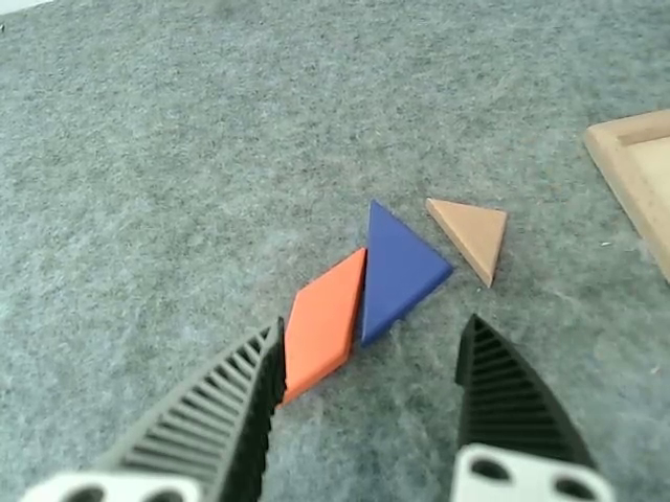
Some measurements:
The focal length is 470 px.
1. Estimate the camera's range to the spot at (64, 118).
0.283 m.
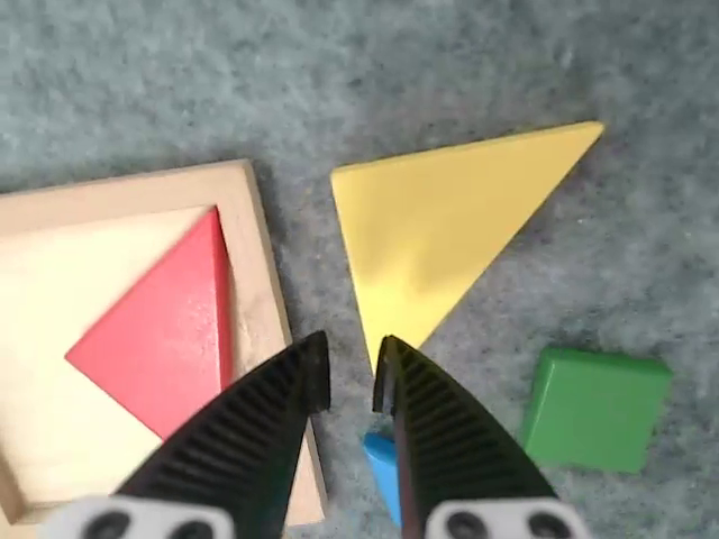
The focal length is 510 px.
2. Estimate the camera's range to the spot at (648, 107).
0.134 m.
